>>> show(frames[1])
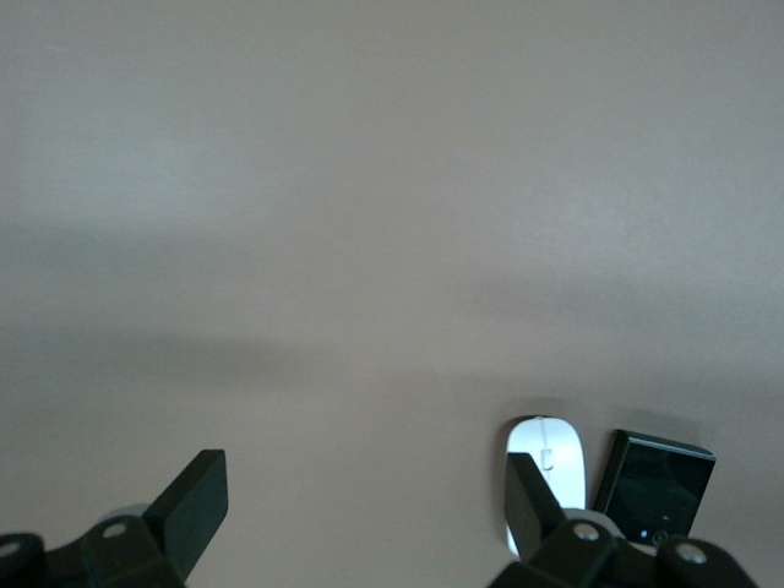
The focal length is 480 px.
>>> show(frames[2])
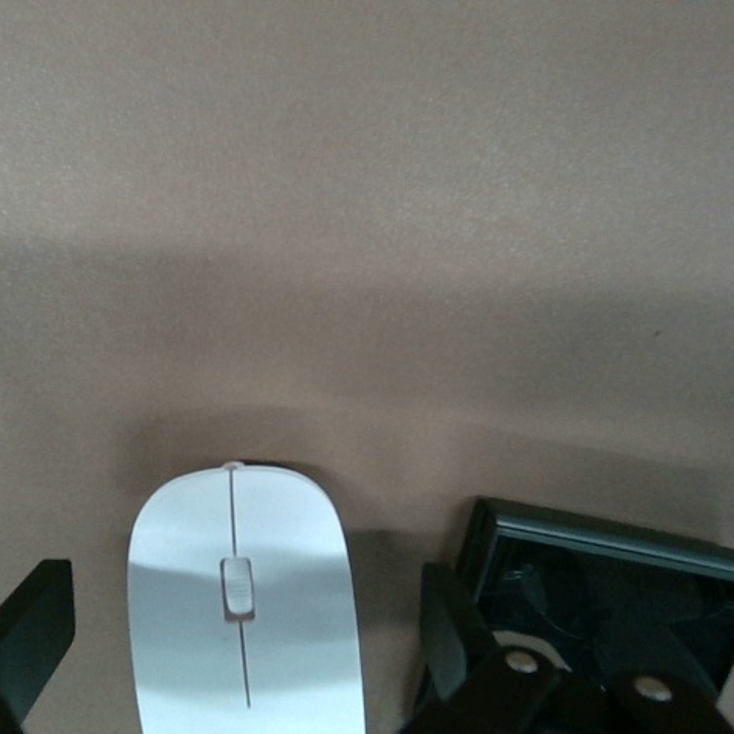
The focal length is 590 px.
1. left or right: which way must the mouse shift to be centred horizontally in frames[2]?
right
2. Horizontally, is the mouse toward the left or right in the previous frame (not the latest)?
right
